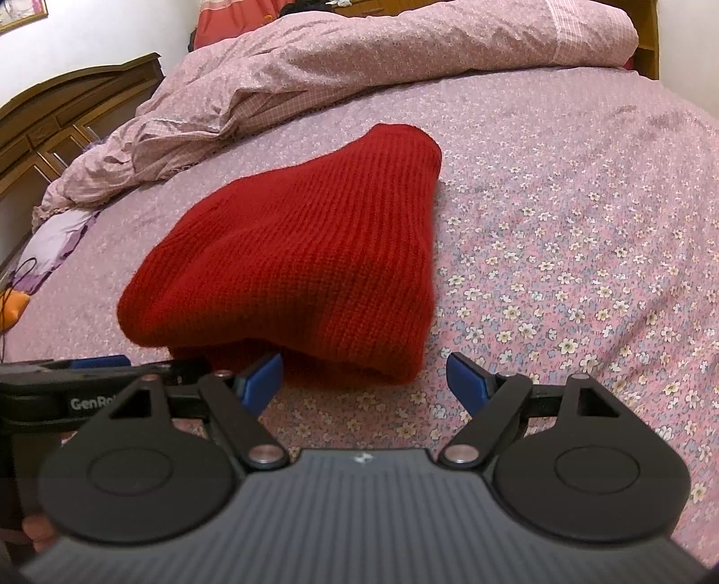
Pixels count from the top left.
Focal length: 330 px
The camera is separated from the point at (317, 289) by 15.6 centimeters.
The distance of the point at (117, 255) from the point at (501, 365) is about 59.9 centimeters.
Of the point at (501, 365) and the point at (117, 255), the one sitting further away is the point at (117, 255).
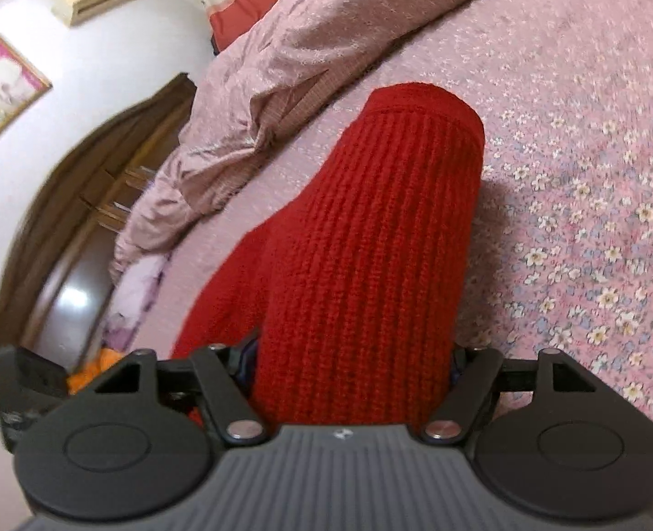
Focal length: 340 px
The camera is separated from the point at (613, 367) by 10.0 centimeters.
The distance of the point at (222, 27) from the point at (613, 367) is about 280.4 centimeters.
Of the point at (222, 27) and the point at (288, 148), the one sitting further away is the point at (222, 27).
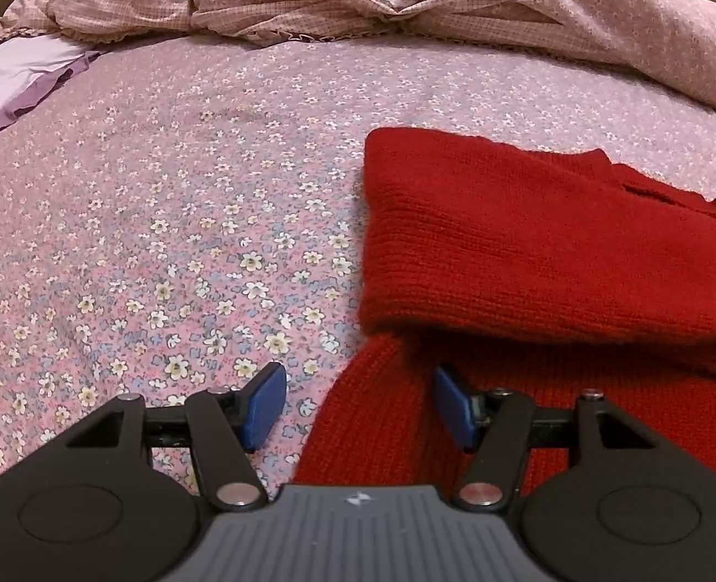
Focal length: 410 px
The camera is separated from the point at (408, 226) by 16.9 centimeters.
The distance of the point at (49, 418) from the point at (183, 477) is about 8.0 centimeters.
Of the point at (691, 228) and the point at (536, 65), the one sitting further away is the point at (536, 65).
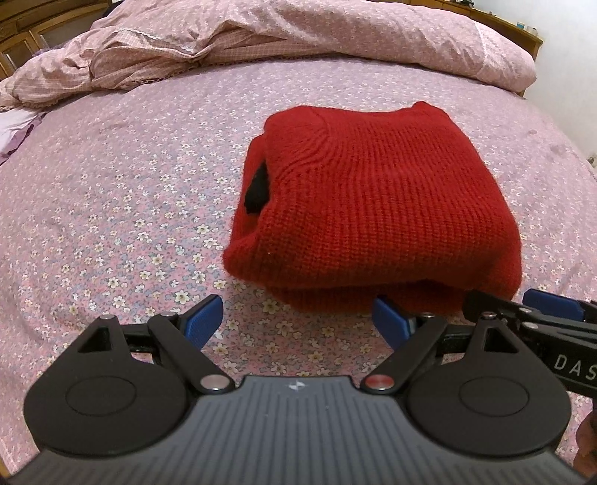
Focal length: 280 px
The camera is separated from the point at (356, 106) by 42.3 centimeters.
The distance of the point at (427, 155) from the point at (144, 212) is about 26.7 centimeters.
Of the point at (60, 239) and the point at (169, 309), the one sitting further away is the point at (60, 239).
